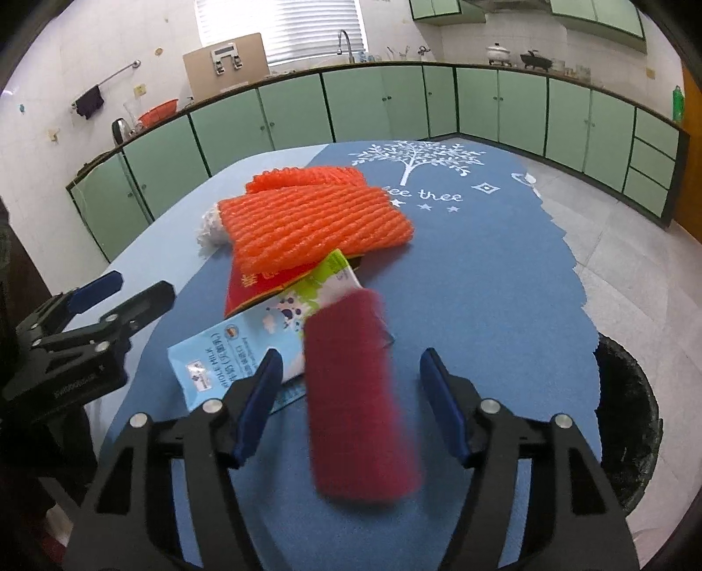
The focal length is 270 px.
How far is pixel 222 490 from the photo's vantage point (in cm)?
4.3

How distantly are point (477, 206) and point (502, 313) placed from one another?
132 millimetres

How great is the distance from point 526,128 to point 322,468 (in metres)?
2.419

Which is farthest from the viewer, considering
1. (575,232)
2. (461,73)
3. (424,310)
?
(461,73)

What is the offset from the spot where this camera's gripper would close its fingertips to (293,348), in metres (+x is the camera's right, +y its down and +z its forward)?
(-0.031, -0.005, 0.004)

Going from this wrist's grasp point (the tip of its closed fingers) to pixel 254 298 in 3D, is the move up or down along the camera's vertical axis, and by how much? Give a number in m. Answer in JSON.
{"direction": "up", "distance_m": 0.030}

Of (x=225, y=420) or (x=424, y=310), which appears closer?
(x=225, y=420)

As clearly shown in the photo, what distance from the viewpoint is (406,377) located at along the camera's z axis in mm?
129

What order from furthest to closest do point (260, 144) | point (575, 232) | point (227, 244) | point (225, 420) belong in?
point (260, 144) → point (575, 232) → point (227, 244) → point (225, 420)

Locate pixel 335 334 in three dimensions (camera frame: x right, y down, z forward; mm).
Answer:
(-7, 19, 112)

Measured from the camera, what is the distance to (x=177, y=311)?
0.630ft

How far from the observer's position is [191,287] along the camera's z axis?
212 mm

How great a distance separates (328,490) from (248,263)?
107 millimetres

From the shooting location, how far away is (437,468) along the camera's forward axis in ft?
0.310

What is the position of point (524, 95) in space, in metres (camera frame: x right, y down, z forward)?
(1.332, -1.488, 1.347)

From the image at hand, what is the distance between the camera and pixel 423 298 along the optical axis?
16.4 cm

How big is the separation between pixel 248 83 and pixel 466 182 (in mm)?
1784

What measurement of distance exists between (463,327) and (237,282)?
139 mm

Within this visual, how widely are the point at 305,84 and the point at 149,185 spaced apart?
44.19 inches

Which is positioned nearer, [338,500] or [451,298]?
[338,500]

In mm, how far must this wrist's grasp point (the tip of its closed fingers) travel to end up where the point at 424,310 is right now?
56

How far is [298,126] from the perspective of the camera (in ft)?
4.842

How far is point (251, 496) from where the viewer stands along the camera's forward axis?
0.093m

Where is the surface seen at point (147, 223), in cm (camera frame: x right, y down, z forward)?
(-120.7, -37.7, 121.6)

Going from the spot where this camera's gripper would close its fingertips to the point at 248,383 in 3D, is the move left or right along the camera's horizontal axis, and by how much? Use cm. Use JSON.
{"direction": "left", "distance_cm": 3.8}

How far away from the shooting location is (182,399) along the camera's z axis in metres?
0.135

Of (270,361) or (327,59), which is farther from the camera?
(327,59)
